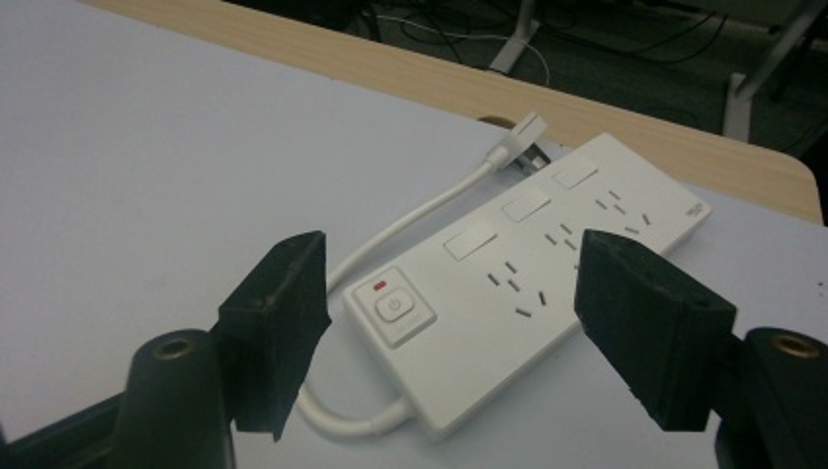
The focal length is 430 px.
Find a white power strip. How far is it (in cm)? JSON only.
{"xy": [461, 309], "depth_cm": 21.4}
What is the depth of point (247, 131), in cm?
32.6
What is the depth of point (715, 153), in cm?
35.1
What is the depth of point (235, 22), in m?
0.451
